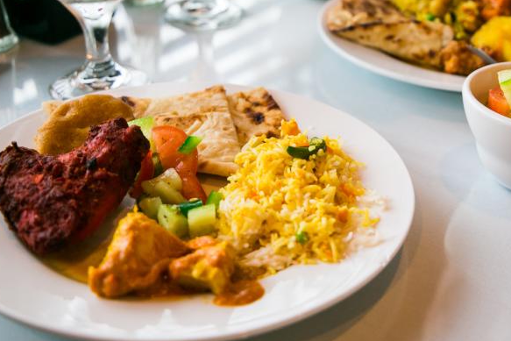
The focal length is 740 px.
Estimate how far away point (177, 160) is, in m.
0.445
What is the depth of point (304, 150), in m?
0.440
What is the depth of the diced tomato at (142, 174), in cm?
43.8
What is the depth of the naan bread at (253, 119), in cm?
50.6
